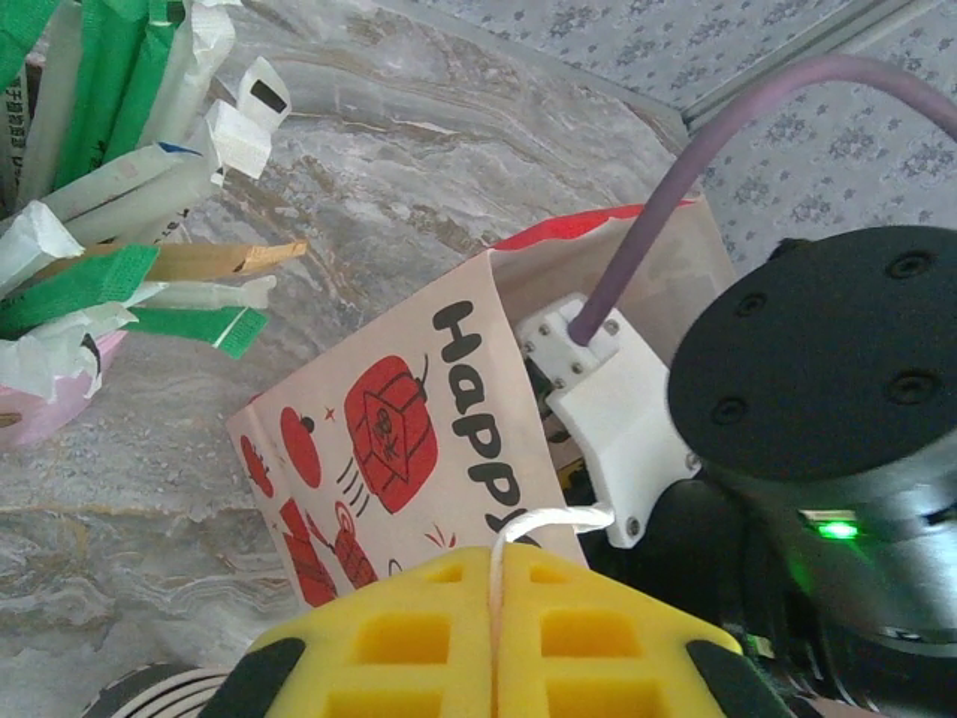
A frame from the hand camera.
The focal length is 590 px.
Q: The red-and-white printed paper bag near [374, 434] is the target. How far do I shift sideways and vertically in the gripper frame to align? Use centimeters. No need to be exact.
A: 4 centimeters left, 4 centimeters down
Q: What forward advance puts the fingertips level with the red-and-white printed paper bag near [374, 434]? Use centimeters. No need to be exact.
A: ~10 centimeters
